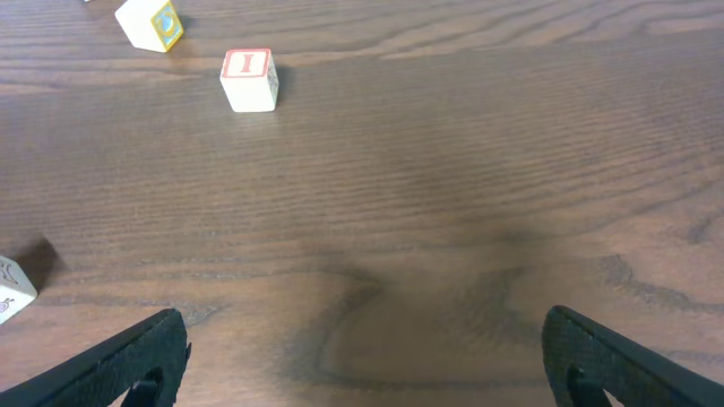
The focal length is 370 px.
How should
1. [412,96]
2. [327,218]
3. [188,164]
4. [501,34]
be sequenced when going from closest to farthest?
[327,218]
[188,164]
[412,96]
[501,34]

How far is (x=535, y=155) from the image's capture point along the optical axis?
23.7 cm

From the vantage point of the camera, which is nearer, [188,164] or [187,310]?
[187,310]

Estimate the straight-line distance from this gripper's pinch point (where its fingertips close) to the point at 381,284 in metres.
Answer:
0.10

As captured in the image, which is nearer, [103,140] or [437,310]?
[437,310]

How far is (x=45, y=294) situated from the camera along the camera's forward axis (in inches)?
7.62

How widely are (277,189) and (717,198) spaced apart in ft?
0.87

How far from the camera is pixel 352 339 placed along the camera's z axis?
18.0 centimetres

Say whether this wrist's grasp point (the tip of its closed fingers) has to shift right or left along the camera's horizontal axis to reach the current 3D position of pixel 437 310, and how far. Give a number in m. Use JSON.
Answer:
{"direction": "right", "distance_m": 0.040}

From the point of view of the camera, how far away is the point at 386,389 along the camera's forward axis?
0.555ft

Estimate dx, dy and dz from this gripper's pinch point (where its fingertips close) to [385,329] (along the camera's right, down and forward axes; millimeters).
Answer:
(13, 29, 88)

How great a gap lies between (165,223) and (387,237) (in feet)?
0.43

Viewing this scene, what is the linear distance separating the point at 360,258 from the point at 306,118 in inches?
4.35

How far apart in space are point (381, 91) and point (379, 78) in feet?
0.04

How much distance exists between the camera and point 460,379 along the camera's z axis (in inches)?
6.73

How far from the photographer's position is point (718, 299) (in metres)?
0.19

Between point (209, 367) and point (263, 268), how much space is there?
54mm

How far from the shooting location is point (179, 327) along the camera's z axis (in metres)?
0.09

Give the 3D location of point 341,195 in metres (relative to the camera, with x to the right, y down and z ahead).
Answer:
(-0.011, -0.004, 0.223)

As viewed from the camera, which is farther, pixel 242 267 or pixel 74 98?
pixel 74 98

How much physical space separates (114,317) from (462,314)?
17.8 cm

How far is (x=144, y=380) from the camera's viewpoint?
8.2 cm

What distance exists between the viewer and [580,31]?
0.994 feet

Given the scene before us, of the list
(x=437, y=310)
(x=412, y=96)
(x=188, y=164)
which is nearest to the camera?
(x=437, y=310)

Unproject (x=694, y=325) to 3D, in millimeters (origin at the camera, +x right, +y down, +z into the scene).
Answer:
(168, 62, 182)

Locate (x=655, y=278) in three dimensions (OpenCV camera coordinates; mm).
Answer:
(159, 41, 194)

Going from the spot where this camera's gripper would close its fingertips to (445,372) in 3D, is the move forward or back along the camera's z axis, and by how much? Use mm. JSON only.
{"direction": "forward", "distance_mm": 78}
